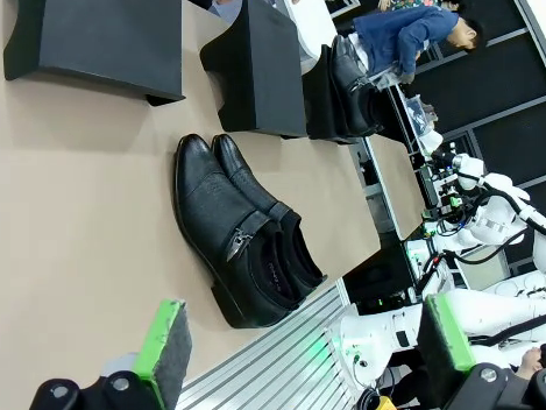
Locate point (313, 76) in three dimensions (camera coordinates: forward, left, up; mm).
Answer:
(1028, -100, 324)

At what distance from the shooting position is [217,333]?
0.522 metres

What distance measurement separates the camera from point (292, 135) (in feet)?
2.627

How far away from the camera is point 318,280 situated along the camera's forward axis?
0.592 meters

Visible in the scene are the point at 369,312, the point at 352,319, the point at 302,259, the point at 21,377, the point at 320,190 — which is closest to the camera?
the point at 21,377

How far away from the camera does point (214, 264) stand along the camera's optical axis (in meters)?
0.520

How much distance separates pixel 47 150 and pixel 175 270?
0.677 ft

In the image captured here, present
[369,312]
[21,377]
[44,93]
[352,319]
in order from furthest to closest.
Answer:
[369,312] → [352,319] → [44,93] → [21,377]

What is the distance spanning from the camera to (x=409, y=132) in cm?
447.6

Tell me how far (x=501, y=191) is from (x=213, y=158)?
95.7cm

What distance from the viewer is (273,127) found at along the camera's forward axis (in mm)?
718

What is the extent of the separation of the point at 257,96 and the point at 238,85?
40mm

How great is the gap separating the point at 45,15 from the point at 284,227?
399mm

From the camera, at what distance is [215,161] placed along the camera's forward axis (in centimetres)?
57.5

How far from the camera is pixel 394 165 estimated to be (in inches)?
100.36

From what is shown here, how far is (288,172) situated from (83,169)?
19.52 inches

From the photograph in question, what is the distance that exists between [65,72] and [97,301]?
222 mm

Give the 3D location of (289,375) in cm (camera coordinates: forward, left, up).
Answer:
(86.8, -3.1, -37.1)

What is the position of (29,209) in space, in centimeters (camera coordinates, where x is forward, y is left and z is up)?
(34.9, 22.7, -0.5)

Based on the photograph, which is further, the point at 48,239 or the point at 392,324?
the point at 392,324

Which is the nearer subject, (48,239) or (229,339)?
(48,239)

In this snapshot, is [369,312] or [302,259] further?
[369,312]

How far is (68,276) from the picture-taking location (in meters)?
0.366
